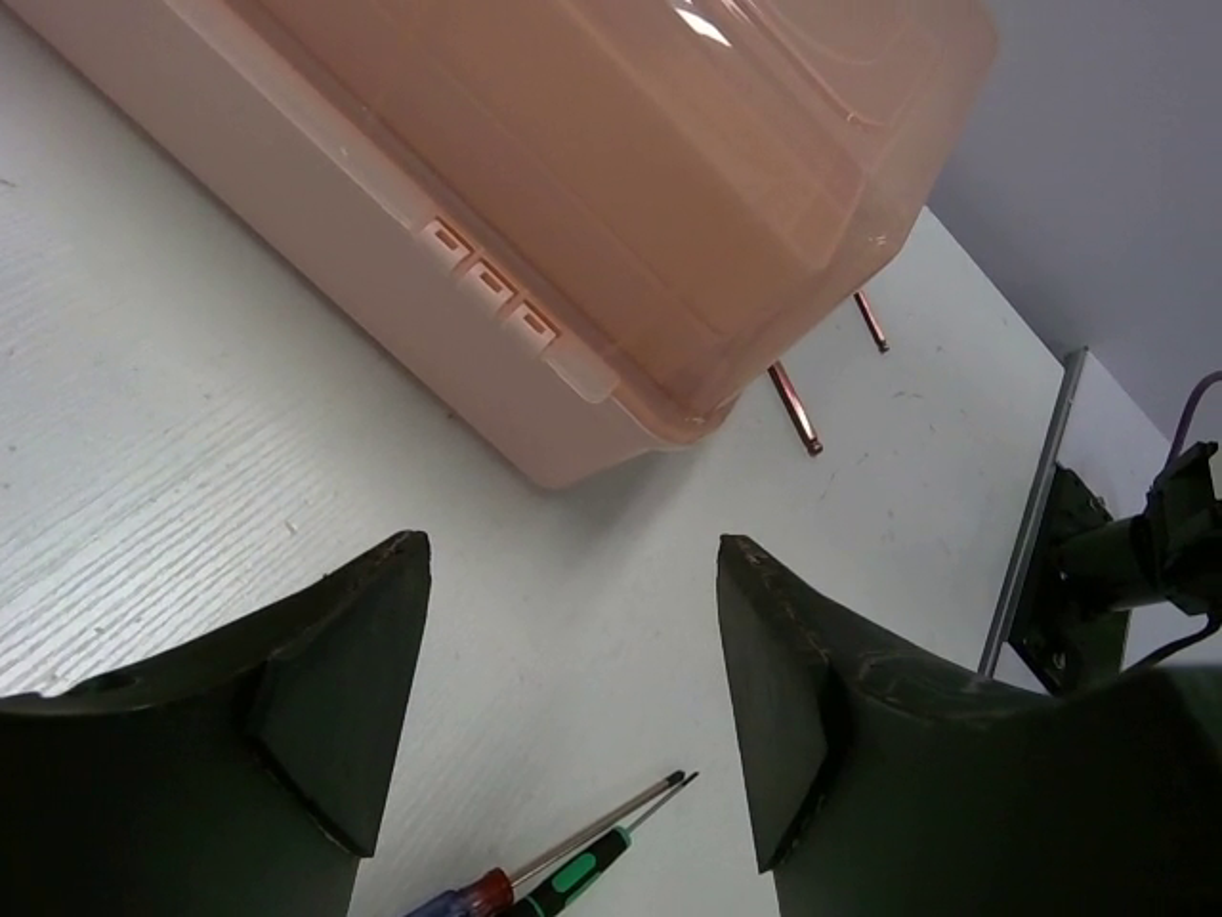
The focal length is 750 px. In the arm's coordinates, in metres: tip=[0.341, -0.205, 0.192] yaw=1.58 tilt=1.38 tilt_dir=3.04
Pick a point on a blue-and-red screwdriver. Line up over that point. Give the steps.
Blue-and-red screwdriver: pixel (499, 887)
Going straight down, the gripper lands at: (356, 691)
Gap right in the image ≈ 0.060 m
Gap up in the image ≈ -0.068 m
Image right, in the arm's axes = (cos(yaw), sin(yaw)) = (cos(1.58), sin(1.58)) = (-0.009, 1.000)
Image up, in the arm's axes = (-sin(yaw), cos(yaw)) = (-1.000, -0.009)
Move = gap right * image right + gap up * image up = 0.060 * (-0.009, 1.000) + (-0.068) * (-1.000, -0.009) = (0.067, 0.061) m
New position = tip + move = (0.341, -0.205) + (0.067, 0.061) = (0.408, -0.144) m
Distance to move = sqrt(0.067^2 + 0.061^2) = 0.091 m
Lined up to begin with (within 0.02 m)? 0.091 >= 0.02, so no
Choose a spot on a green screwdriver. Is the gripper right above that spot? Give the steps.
Green screwdriver: pixel (583, 870)
Going straight down, the gripper lands at: (356, 691)
Gap right in the image ≈ 0.097 m
Gap up in the image ≈ -0.062 m
Image right, in the arm's axes = (cos(yaw), sin(yaw)) = (cos(1.58), sin(1.58)) = (-0.009, 1.000)
Image up, in the arm's axes = (-sin(yaw), cos(yaw)) = (-1.000, -0.009)
Move = gap right * image right + gap up * image up = 0.097 * (-0.009, 1.000) + (-0.062) * (-1.000, -0.009) = (0.061, 0.098) m
New position = tip + move = (0.341, -0.205) + (0.061, 0.098) = (0.402, -0.107) m
Distance to move = sqrt(0.061^2 + 0.098^2) = 0.115 m
Lined up (within 0.02 m)? 0.115 >= 0.02, so no
